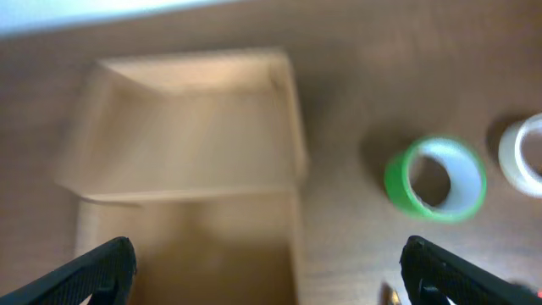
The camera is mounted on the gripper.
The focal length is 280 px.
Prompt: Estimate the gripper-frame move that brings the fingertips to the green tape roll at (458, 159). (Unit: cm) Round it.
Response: right: 22, down: 8, forward: 22

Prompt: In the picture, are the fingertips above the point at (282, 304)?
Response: yes

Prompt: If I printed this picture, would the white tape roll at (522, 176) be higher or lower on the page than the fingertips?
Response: higher

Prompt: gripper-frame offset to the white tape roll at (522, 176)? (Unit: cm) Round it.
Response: right: 30, down: 10, forward: 21

